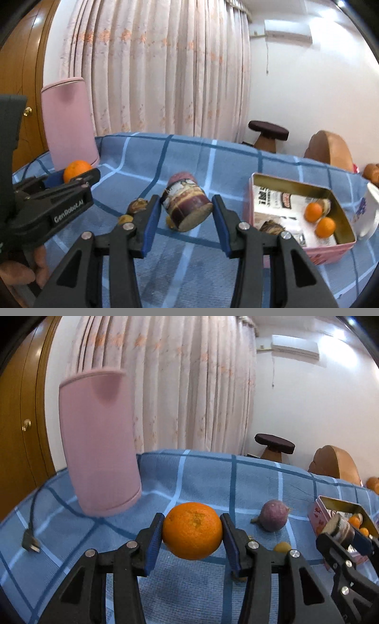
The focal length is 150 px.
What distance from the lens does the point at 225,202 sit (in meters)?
0.237

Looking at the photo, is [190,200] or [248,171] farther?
[248,171]

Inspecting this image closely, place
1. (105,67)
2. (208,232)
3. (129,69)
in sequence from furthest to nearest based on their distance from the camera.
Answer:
(129,69) > (105,67) > (208,232)

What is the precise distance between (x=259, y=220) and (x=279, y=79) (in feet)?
8.183

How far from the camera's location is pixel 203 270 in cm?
13.1

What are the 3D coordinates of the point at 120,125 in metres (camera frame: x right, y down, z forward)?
(-0.466, -0.263, 0.961)

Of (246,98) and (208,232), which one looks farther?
(246,98)

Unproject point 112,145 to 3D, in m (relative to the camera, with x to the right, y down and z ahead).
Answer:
(-0.193, -0.044, 0.354)

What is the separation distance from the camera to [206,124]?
1.626 metres

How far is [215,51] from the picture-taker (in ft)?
4.176

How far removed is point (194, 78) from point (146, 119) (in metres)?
0.619

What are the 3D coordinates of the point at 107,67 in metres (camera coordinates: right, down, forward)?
(-0.504, -0.611, 0.691)

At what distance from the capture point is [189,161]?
30.3 centimetres

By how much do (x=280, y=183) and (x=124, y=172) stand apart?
331 millimetres

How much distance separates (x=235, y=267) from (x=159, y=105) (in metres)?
1.195

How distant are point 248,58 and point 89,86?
2254 millimetres

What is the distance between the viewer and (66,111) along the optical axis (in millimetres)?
216

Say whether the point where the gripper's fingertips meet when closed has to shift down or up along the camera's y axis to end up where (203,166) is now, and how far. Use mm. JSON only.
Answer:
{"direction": "up", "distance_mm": 28}

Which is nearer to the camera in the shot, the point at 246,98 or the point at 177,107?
the point at 177,107

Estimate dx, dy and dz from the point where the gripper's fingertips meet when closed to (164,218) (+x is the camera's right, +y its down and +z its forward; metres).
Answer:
(-0.033, 0.048, 0.075)

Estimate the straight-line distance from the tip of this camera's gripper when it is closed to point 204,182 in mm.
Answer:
152

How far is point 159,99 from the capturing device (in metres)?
1.104

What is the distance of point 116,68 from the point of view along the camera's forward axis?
760mm

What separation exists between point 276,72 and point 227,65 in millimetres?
932

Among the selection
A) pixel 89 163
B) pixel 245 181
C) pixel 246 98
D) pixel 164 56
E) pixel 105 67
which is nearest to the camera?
pixel 245 181

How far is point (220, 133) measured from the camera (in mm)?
1935

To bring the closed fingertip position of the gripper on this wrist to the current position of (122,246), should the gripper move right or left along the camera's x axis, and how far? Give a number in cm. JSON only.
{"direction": "left", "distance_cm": 3.2}
